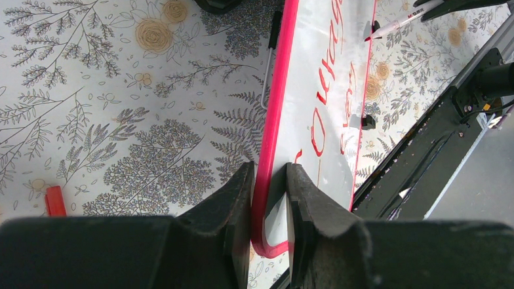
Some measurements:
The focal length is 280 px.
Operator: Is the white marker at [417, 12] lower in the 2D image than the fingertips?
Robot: No.
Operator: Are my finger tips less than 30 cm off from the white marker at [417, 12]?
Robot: Yes.
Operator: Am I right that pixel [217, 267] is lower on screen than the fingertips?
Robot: Yes.
